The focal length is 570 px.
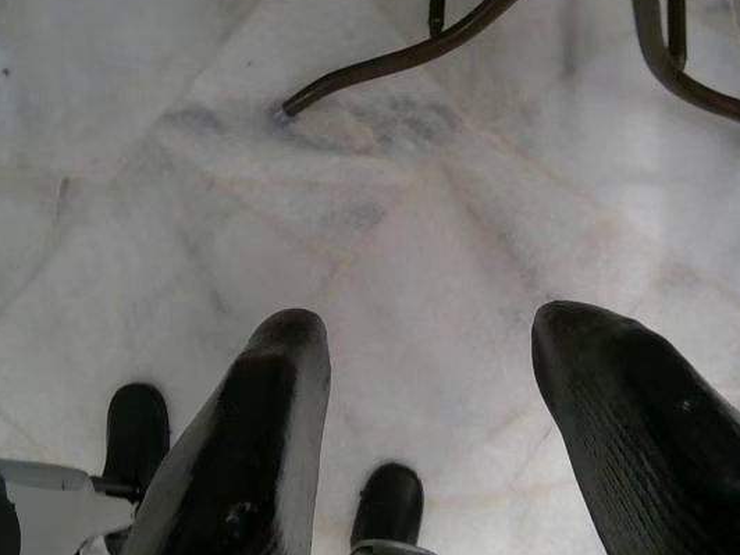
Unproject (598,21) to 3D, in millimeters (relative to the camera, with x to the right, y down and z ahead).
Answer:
(298, -334, 735)

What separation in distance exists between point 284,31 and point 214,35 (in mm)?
96

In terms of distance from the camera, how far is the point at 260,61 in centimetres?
74.8

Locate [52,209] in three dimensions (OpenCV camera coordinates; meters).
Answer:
(-0.408, -0.087, 0.723)

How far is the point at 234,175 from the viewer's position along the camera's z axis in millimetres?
719

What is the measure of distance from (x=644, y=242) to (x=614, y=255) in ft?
0.134

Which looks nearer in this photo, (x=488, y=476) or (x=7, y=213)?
(x=488, y=476)

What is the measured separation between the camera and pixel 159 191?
0.721m

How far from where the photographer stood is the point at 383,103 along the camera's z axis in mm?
727

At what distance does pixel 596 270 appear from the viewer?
67.5 cm

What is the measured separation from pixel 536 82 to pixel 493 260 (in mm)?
242

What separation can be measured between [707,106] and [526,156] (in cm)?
20.0

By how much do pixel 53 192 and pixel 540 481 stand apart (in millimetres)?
697

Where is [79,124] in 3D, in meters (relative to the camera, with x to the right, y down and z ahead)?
(-0.384, -0.202, 0.747)

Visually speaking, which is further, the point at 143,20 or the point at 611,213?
the point at 143,20

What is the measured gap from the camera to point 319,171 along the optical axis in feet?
2.345

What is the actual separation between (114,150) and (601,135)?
2.050ft

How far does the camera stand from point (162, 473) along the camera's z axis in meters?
0.065

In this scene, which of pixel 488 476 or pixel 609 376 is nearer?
pixel 609 376

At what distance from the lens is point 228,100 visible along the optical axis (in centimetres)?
74.1

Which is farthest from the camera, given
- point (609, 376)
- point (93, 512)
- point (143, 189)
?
point (143, 189)

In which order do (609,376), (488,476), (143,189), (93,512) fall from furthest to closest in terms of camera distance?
(143,189) → (488,476) → (93,512) → (609,376)

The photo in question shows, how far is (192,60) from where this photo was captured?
0.757 metres
